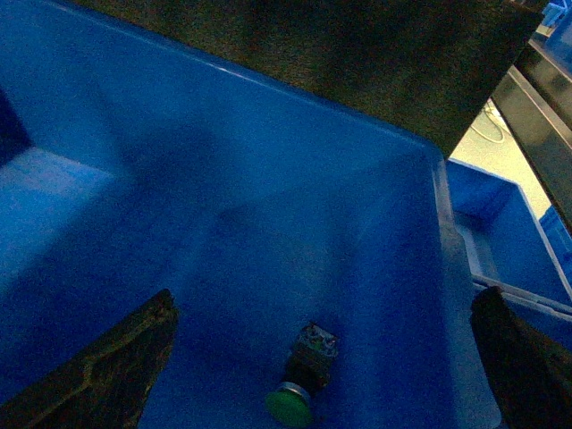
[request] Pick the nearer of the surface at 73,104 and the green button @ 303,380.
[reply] That would be the green button @ 303,380.
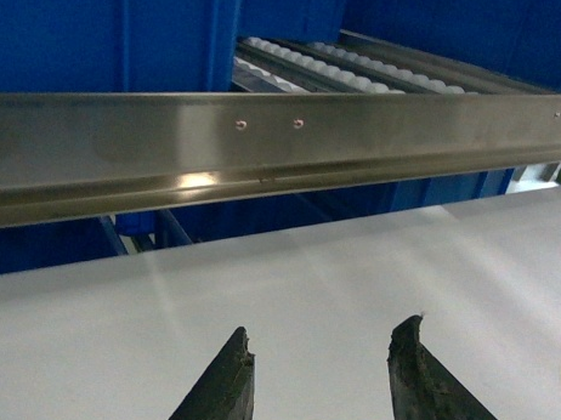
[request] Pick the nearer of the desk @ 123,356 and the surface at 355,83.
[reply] That would be the desk @ 123,356.
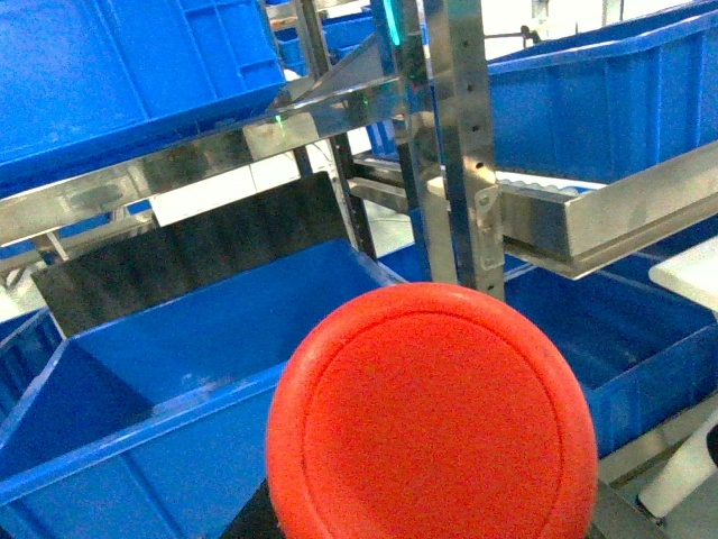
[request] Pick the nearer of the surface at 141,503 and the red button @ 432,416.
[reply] That would be the red button @ 432,416.
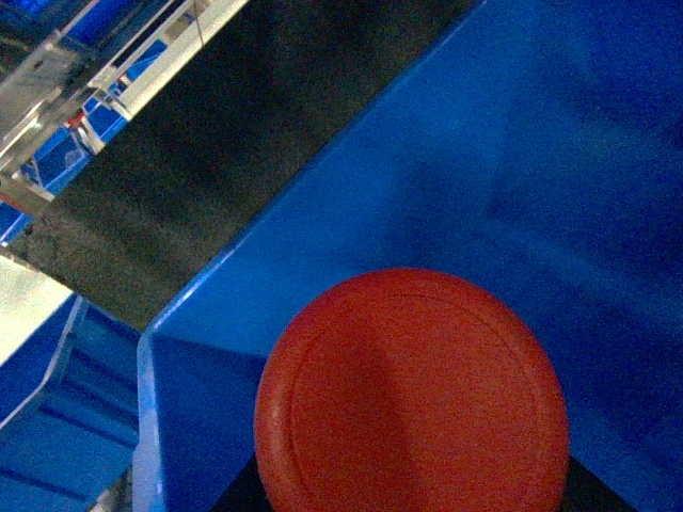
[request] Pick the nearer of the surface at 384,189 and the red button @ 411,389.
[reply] That would be the red button @ 411,389.
